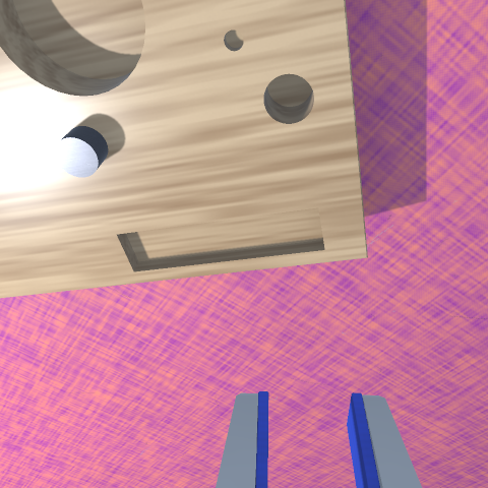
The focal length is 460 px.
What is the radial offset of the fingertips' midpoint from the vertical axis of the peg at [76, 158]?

0.090 m

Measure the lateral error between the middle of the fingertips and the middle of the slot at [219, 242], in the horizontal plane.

0.041 m

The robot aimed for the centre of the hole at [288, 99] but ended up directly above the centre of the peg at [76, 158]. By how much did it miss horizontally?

0.079 m

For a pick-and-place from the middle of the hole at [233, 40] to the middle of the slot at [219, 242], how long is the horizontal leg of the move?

0.083 m

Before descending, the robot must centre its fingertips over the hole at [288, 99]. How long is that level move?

0.046 m

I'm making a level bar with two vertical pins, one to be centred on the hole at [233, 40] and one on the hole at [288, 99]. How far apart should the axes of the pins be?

0.027 m

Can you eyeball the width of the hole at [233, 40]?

0.007 m

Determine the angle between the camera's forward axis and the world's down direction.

37°

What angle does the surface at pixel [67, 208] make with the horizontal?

0°

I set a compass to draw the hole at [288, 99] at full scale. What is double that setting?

0.018 m

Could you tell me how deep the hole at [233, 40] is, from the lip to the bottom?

0.004 m

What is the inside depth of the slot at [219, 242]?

0.008 m

